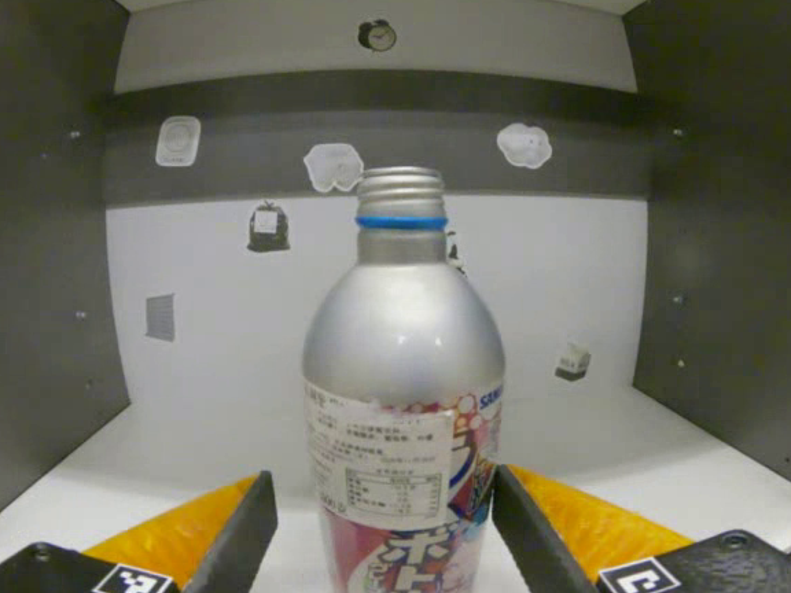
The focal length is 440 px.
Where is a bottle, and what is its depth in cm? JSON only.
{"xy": [407, 361], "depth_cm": 10.7}
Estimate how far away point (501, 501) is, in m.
0.133
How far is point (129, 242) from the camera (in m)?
0.319
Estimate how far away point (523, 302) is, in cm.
35.3
